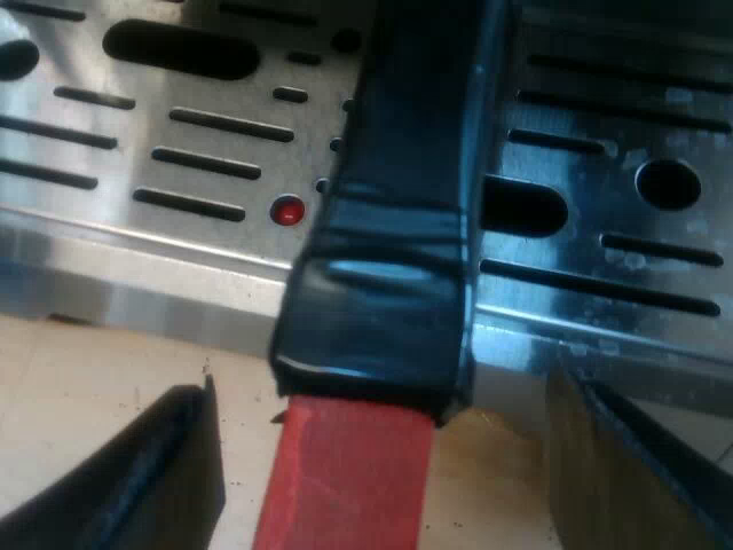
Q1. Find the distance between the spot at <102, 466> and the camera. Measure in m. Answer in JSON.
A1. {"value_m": 0.090}

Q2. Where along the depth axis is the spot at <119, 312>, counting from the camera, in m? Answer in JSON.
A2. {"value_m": 0.227}

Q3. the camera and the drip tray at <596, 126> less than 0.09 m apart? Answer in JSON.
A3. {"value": false}

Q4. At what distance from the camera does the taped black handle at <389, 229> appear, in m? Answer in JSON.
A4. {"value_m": 0.099}

